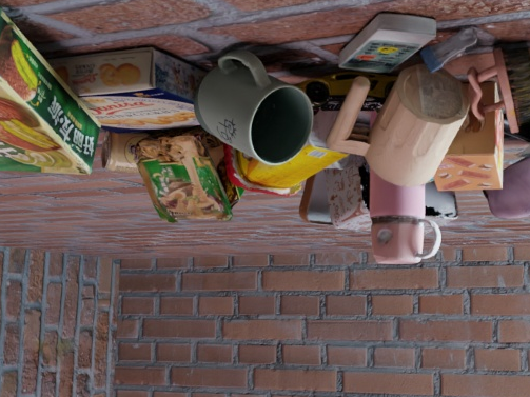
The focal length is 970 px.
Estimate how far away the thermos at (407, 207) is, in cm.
113.6
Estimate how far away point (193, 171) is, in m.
1.135
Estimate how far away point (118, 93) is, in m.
1.034
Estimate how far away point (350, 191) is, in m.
1.294
